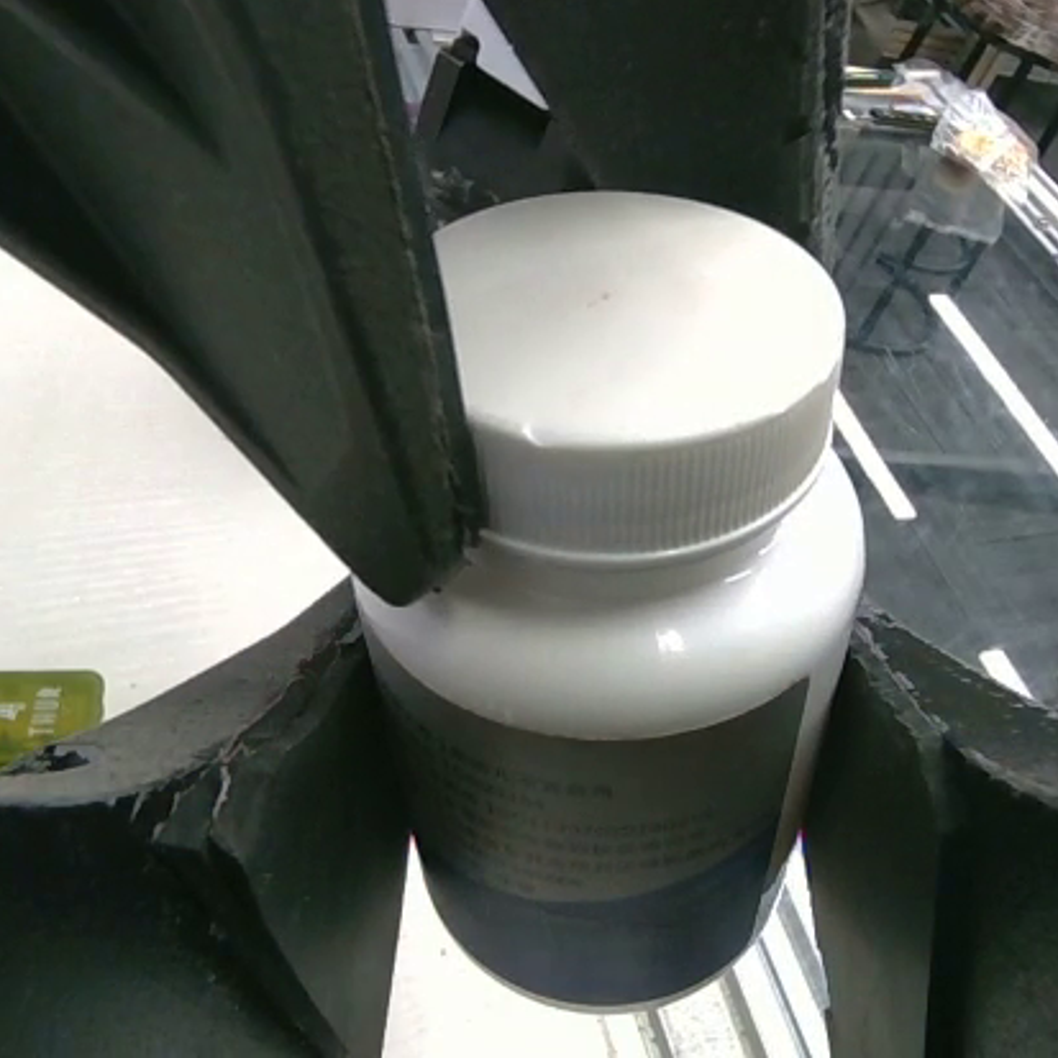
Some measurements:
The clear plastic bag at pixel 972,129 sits 0.77 meters from the camera.
